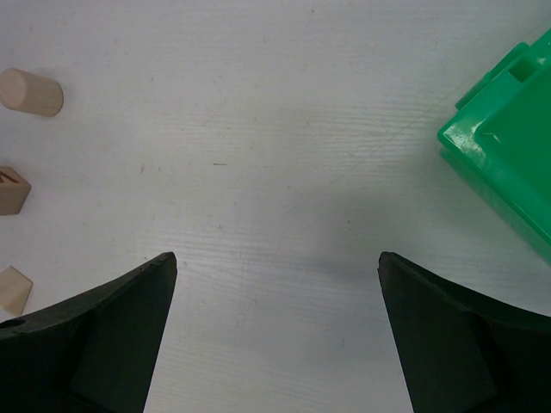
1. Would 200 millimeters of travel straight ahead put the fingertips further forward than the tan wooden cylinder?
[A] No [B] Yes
B
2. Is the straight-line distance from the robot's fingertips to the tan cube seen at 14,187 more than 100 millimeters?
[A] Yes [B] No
A
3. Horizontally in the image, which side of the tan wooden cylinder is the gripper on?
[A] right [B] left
A
